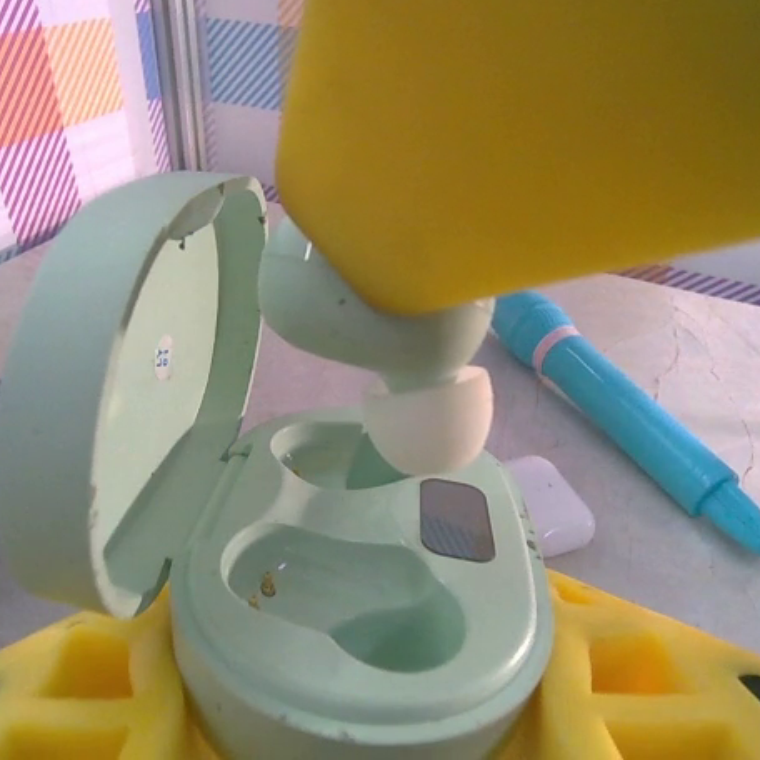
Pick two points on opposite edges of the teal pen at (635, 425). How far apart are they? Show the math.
True size ≈ 3.4 cm
Edge pixels: (617, 445), (657, 403)
Size in pixels = √((657 - 617)² + (445 - 403)²) = 58 px
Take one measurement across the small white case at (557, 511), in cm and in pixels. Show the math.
True size ≈ 5.4 cm
Edge pixels: (534, 455), (573, 548)
Size in pixels = √((573 - 534)² + (548 - 455)²) = 101 px
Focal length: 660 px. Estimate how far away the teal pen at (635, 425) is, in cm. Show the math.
Depth = focal length · true size / size in pixels = 660 · 3.4 / 58 = 38.7 cm
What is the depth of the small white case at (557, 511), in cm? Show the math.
Depth = focal length · true size / size in pixels = 660 · 5.4 / 101 = 35.3 cm
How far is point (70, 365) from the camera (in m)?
0.045
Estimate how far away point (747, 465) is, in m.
0.389
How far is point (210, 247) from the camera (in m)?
0.088
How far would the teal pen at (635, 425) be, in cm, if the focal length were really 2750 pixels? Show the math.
Depth = focal length · true size / size in pixels = 2750 · 3.4 / 58 = 161.2 cm
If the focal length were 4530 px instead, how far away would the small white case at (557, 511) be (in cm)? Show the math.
Depth = focal length · true size / size in pixels = 4530 · 5.4 / 101 = 242.2 cm
